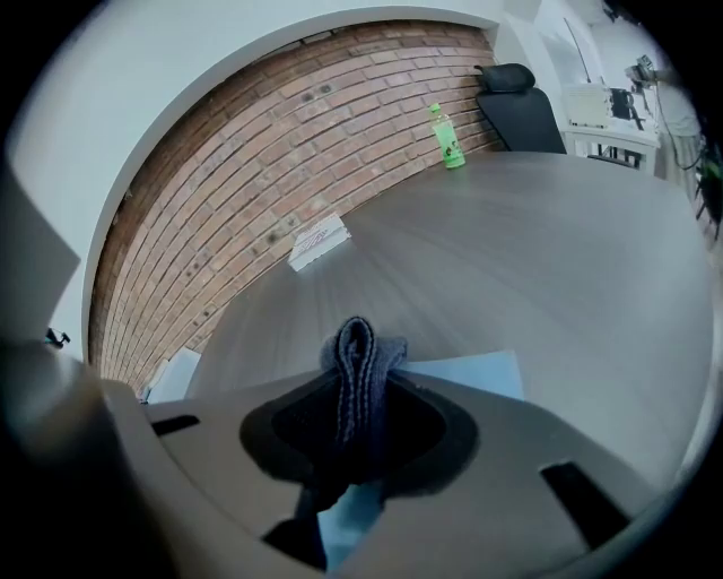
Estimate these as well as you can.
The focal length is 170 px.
nearer item, the spot at (451, 190) vs the spot at (366, 290) - The spot at (366, 290)
pixel of the folded grey cloth - (357, 357)
